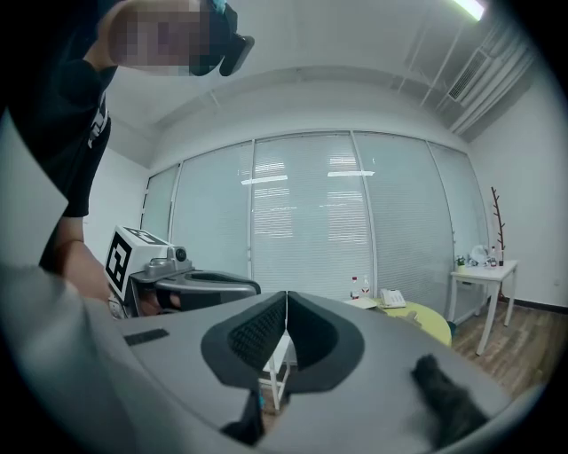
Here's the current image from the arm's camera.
farther one between the spot at pixel column 367, row 297 and the spot at pixel column 190, row 241: spot at pixel column 190, row 241
nearer of the spot at pixel column 317, row 103 and the spot at pixel column 325, row 266: spot at pixel column 325, row 266
the white phone range from camera (cm): 75.6
